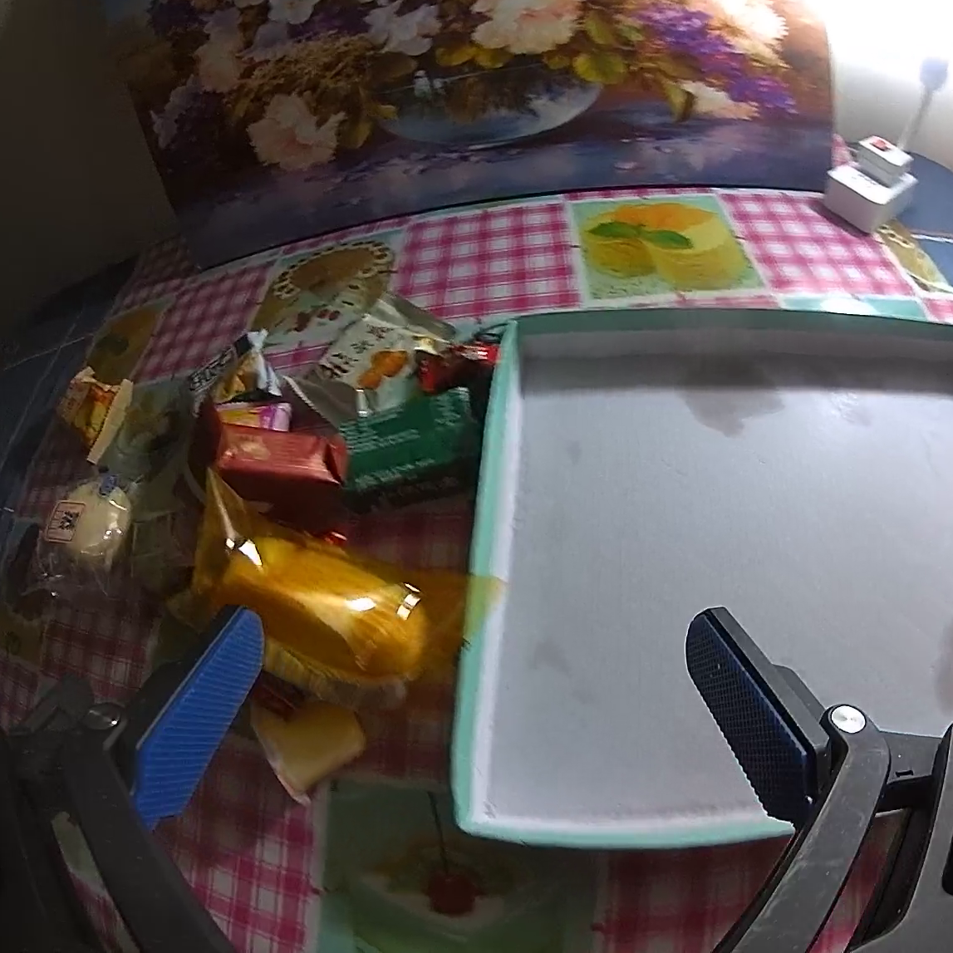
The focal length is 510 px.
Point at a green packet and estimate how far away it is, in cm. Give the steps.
Location: (412, 439)
Edges: (400, 405), (422, 500)
Span in pixels = √((422 − 400)² + (500 − 405)²) = 98 px
Real span ≈ 4.7 cm
Distance from the camera = focal length × real span ÷ span in pixels = 510 × 4.7 ÷ 98 = 24.5 cm
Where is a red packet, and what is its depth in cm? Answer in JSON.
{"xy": [279, 459], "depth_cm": 20.6}
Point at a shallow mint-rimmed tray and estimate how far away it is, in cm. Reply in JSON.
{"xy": [491, 475], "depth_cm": 21.2}
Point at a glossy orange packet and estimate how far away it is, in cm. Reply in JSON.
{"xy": [329, 605], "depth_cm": 15.3}
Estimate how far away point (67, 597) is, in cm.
27.0
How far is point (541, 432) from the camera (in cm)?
24.8
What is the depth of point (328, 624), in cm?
15.0
